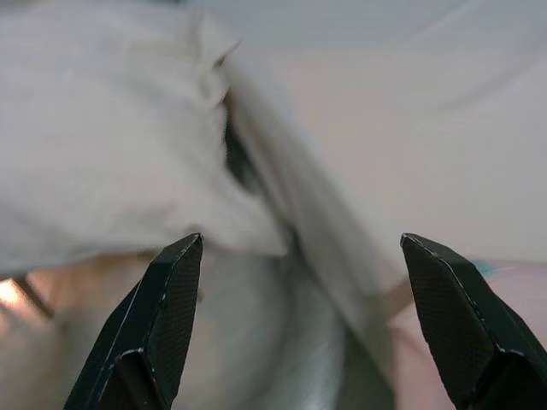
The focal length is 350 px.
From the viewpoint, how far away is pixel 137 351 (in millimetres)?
66

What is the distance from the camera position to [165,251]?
0.319 feet

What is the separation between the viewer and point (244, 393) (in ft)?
2.514

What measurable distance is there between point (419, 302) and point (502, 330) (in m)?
0.031

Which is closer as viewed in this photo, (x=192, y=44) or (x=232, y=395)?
(x=192, y=44)

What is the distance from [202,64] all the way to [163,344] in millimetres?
368

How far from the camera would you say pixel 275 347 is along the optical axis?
2.563ft

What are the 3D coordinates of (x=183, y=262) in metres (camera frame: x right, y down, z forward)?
(-0.024, 0.016, 0.091)

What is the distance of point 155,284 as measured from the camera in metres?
0.079

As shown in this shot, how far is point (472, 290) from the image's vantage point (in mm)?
77

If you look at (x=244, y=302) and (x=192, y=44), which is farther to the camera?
(x=244, y=302)

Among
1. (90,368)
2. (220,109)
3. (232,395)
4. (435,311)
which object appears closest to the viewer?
(90,368)

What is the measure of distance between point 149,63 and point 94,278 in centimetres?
63.4

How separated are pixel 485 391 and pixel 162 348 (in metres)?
0.068

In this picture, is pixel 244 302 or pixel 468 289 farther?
pixel 244 302

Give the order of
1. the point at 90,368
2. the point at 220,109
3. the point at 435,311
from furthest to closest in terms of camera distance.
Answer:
1. the point at 220,109
2. the point at 435,311
3. the point at 90,368

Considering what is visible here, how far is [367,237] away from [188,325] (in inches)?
8.05

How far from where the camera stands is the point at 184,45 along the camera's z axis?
405mm

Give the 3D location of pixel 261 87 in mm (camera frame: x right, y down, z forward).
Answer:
(-13, -118, 360)

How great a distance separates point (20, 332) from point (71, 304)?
139 millimetres

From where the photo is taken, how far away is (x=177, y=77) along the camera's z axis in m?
0.399

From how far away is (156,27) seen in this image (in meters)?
0.411

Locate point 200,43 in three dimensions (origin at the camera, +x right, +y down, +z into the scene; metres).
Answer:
(-0.085, -0.184, 0.401)
